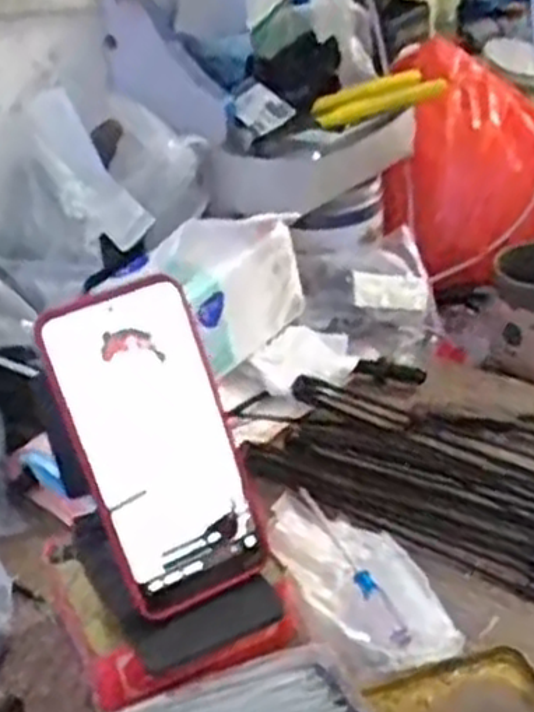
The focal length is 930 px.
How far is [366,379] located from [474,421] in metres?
0.102

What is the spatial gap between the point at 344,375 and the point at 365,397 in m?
0.033

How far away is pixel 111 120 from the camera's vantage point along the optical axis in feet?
2.512

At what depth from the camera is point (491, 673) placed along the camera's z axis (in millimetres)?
496

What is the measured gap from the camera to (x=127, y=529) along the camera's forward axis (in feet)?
1.519

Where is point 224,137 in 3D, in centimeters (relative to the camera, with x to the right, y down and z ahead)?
(-3.7, -18.7, 83.0)

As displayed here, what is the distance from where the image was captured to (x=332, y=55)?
86.7 cm

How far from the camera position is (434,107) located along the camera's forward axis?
0.863 metres

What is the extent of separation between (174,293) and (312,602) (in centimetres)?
18.9

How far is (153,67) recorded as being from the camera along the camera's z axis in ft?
2.799

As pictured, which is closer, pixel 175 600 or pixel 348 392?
pixel 175 600

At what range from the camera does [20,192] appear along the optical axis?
71.8cm

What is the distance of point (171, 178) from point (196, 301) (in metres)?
0.125

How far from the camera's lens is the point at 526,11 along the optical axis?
115.4cm

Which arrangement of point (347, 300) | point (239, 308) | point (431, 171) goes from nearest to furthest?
1. point (239, 308)
2. point (347, 300)
3. point (431, 171)

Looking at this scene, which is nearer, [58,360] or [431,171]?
[58,360]

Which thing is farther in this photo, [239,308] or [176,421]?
[239,308]

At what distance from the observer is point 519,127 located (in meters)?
0.901

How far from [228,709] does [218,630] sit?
1.66 inches

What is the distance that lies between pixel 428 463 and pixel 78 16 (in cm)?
49.0

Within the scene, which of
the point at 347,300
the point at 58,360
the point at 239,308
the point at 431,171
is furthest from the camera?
the point at 431,171

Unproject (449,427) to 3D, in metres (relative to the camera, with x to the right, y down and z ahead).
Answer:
(0.134, 0.053, 0.685)

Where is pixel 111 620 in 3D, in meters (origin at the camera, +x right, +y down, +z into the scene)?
(-0.082, 0.139, 0.481)
